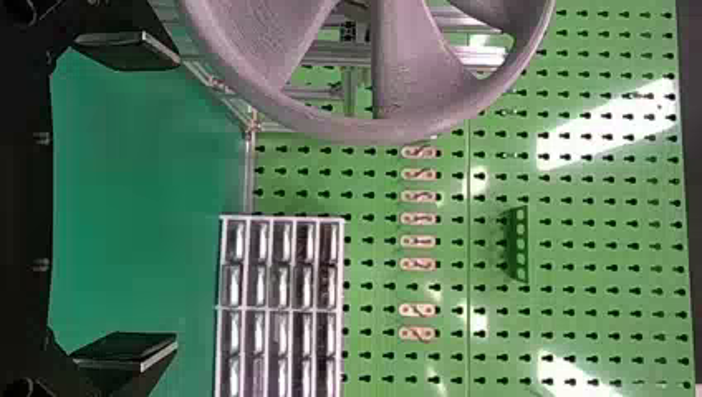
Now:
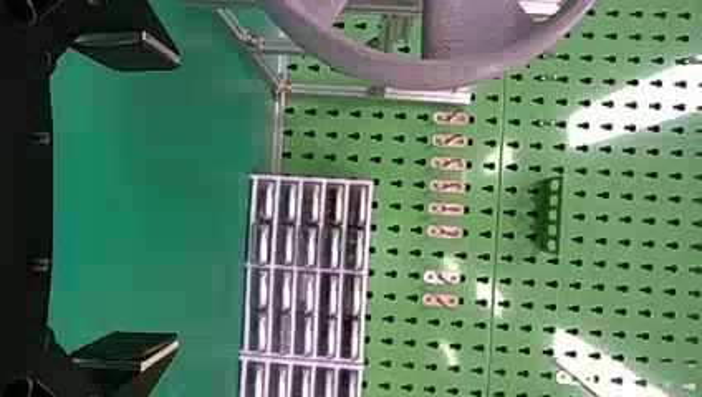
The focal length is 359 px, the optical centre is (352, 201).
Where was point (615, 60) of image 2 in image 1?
[568, 95]
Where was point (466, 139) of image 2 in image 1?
[434, 172]
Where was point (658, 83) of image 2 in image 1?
[608, 115]
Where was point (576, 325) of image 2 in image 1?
[551, 351]
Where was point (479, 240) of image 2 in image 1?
[451, 271]
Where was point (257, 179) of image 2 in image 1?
[227, 219]
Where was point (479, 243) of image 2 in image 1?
[452, 274]
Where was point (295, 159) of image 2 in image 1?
[267, 196]
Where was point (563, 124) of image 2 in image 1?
[525, 156]
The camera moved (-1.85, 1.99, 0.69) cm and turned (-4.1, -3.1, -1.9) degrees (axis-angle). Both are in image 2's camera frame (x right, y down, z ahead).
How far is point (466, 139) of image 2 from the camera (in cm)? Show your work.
Same point in image 1: (434, 172)
Lens distortion: small
With the camera's turn undone = (434, 172) rotated by (4.1, 3.1, 1.9) degrees = (457, 148)
Shift in x = 457 − 466 = -9 px, too small to triangulate
Depth by eye ≈ 76.7 cm
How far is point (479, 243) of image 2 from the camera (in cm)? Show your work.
Same point in image 1: (452, 274)
Lens distortion: small
With the camera's turn undone = (452, 274) rotated by (4.1, 3.1, 1.9) degrees = (470, 252)
Shift in x = 470 − 479 = -9 px, too small to triangulate
Depth by eye ≈ 76.2 cm
